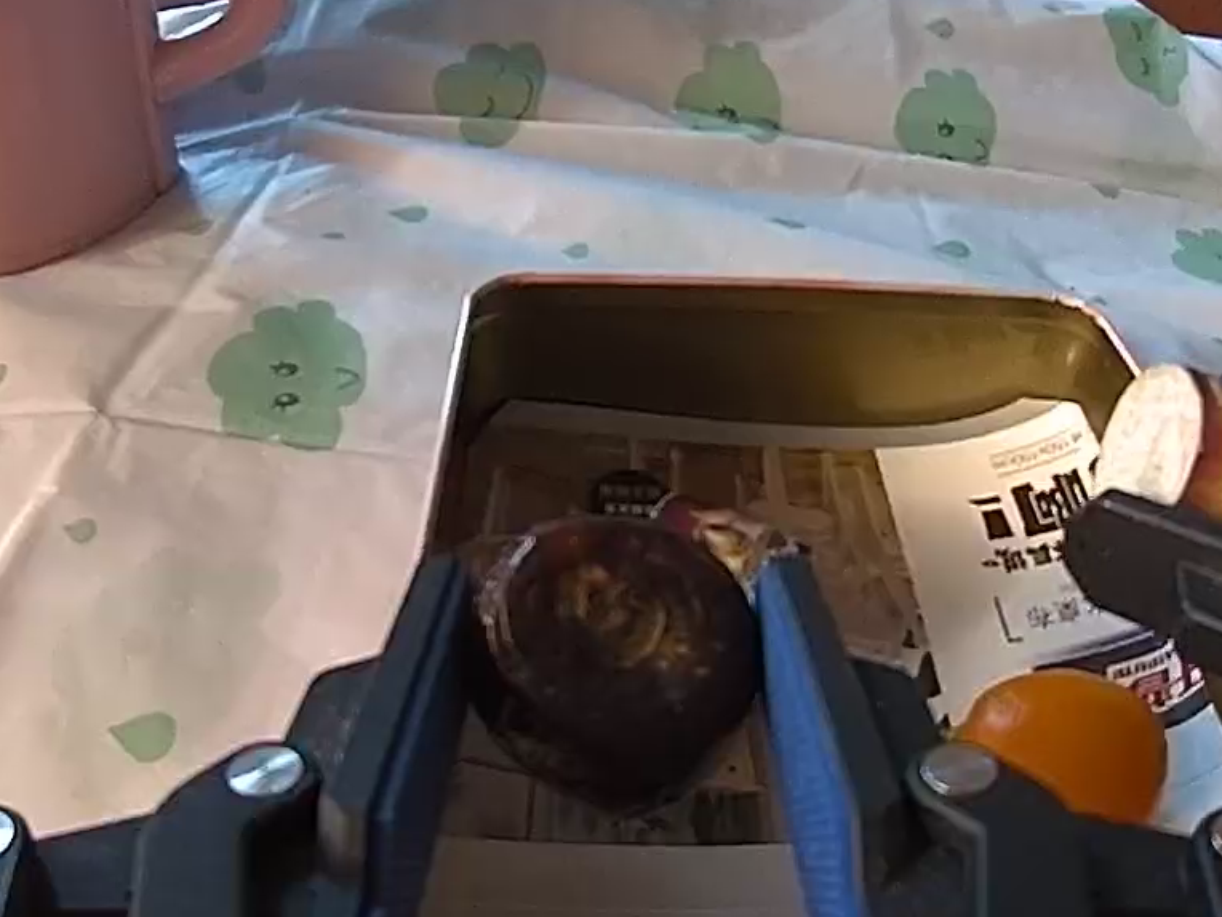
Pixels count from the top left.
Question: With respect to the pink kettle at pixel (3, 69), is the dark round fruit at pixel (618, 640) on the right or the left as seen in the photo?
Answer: right

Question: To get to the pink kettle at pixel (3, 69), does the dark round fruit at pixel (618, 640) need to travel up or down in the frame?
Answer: up

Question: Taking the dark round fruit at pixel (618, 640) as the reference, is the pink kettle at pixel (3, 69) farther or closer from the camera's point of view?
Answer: farther

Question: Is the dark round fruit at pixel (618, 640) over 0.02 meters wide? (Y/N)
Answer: Y.

